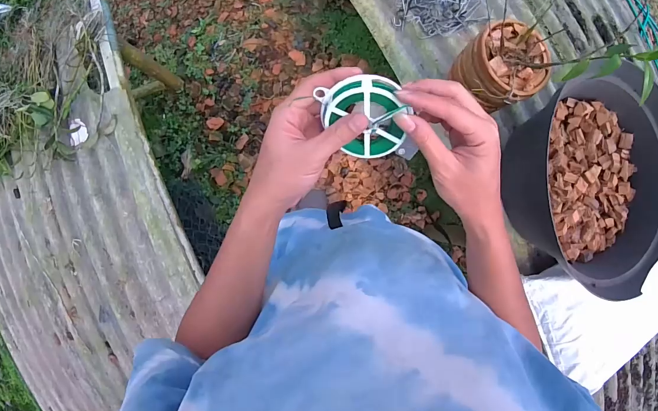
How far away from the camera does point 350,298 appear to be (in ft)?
0.971

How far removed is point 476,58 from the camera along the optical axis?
57.9 centimetres

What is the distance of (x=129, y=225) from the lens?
83.1 cm

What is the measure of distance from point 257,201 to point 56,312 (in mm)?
961

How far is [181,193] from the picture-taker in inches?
50.94

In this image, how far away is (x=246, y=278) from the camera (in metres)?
0.370

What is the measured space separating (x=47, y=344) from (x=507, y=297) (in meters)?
1.249

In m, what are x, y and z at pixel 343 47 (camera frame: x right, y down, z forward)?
(0.065, -0.649, 1.390)

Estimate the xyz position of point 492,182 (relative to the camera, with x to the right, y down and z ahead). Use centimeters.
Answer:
(15.0, -2.1, 30.8)

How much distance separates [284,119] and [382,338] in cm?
21.0

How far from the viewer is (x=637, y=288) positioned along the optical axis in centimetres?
52.8

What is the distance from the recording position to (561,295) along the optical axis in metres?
0.715

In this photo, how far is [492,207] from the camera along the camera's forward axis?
0.322m

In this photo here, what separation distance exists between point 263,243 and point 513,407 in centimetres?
28.0

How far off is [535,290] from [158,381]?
809 mm

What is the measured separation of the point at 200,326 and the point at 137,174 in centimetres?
60.9

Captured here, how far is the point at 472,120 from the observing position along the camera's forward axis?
0.292 meters

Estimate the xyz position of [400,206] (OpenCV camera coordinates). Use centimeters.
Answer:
(28.1, 0.3, 141.8)

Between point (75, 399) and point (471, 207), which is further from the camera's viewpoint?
point (75, 399)
